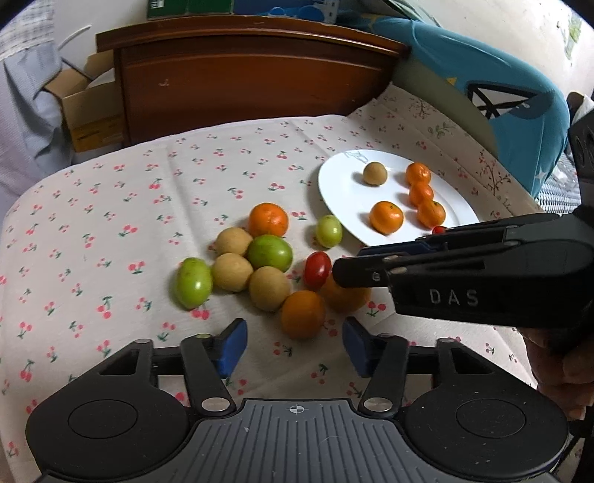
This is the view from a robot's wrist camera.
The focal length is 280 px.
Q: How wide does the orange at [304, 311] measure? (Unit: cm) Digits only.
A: 2.8
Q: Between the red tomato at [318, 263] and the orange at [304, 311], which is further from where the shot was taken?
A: red tomato
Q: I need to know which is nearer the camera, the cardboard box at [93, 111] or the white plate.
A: white plate
